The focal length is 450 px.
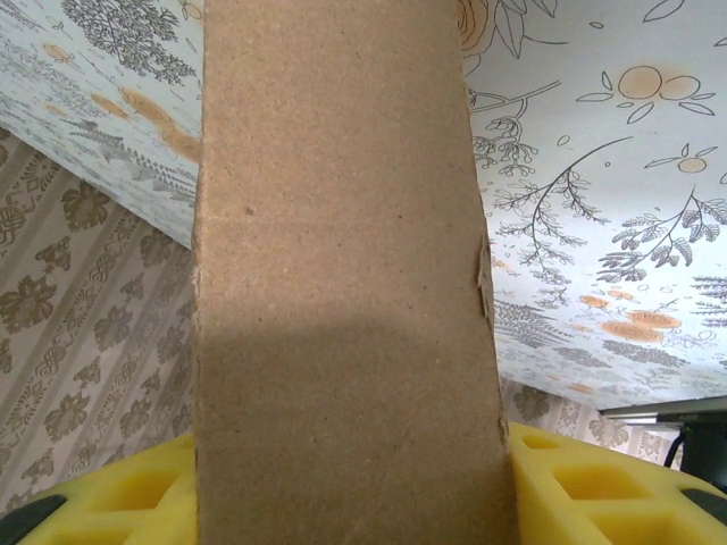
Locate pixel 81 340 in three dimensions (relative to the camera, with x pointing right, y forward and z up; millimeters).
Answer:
(-395, 607, -94)

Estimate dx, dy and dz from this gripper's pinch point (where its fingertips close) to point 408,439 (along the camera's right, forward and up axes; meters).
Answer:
(0.005, -0.025, 0.010)

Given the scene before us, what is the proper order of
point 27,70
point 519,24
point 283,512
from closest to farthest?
point 283,512 → point 519,24 → point 27,70

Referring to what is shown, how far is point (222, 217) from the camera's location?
6.7 centimetres

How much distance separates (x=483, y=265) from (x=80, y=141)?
1.375 ft

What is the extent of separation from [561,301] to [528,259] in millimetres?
71

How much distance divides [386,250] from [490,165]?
136 millimetres

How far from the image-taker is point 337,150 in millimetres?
74

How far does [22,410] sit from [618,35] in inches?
27.88

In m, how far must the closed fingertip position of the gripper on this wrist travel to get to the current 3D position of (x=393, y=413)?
0.028

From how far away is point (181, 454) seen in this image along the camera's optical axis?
0.075 m

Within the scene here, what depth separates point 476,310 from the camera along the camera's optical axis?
7.6cm

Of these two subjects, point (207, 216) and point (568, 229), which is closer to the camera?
point (207, 216)

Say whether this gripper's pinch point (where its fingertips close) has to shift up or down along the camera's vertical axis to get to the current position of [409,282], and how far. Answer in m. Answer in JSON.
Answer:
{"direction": "up", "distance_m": 0.034}

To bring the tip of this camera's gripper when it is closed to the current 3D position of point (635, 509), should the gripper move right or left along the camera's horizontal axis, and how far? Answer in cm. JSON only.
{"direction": "right", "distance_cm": 3.5}

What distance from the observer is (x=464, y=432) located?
7.1cm

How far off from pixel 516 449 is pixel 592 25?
107mm

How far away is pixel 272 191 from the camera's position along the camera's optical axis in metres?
0.070

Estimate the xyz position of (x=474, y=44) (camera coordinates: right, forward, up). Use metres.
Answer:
(0.033, 0.134, 0.069)

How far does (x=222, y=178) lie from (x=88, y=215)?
1.961 feet

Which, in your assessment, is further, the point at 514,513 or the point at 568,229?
the point at 568,229

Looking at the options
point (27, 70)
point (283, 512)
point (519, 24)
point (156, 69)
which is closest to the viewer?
point (283, 512)

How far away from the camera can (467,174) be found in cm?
8.0

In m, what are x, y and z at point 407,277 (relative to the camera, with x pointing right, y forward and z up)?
(0.007, 0.073, -0.001)

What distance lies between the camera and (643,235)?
7.84 inches

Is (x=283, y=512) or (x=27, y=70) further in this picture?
(x=27, y=70)

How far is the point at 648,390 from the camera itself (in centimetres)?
48.2
